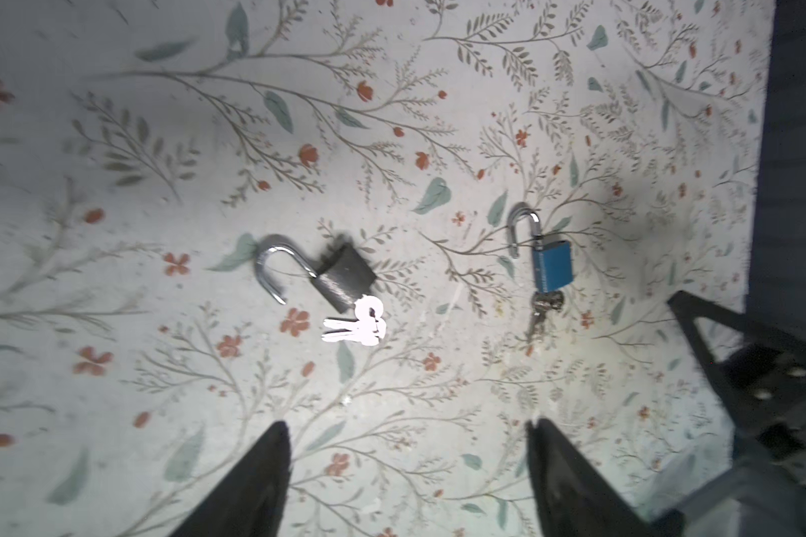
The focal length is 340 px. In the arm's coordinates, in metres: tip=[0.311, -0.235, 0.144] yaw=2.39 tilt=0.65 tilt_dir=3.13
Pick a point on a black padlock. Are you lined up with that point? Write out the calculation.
Black padlock: pixel (347, 278)
Going straight down, the gripper lands at: (301, 326)
Offset right in the picture ≈ 0.024 m
Offset up in the picture ≈ 0.028 m
Picture right, in the arm's axes = (cos(yaw), sin(yaw)) = (cos(2.39), sin(2.39)) = (-0.731, 0.683)
Picture up, in the arm's axes = (-sin(yaw), cos(yaw)) = (-0.683, -0.731)
Move = offset right · picture right + offset up · picture up = 0.024 · (-0.731, 0.683) + 0.028 · (-0.683, -0.731) = (-0.037, -0.004) m
Goal = tip + move = (0.311, -0.235) + (-0.037, -0.004) = (0.274, -0.239) m
Distance to move = √((-0.037)² + (-0.004)²) = 0.037 m
Lined up (within 0.02 m)? 0.037 ≥ 0.02, so no
